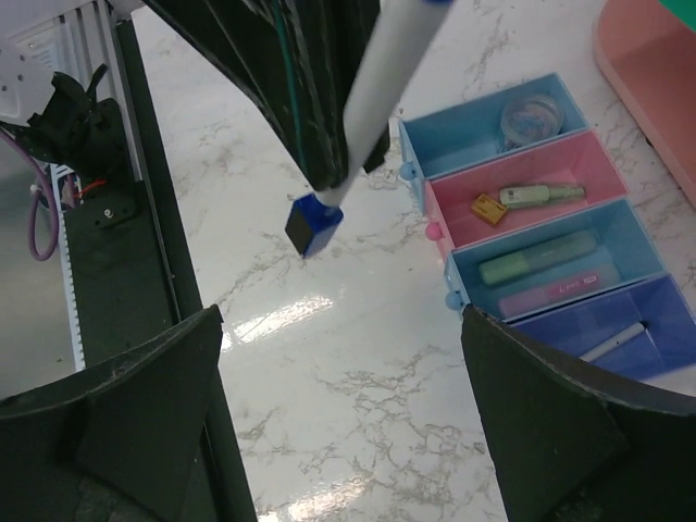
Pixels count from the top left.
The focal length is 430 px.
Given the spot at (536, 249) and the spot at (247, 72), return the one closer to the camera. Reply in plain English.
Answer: The spot at (247, 72) is closer to the camera.
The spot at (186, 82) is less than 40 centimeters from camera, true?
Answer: No
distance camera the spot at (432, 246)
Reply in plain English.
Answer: Roughly 46.7 centimeters.
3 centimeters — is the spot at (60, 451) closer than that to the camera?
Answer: No
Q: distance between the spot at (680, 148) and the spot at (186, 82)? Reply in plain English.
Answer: I'd say 60.7 centimeters.
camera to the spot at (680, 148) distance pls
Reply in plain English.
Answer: Estimated at 42.5 centimeters.
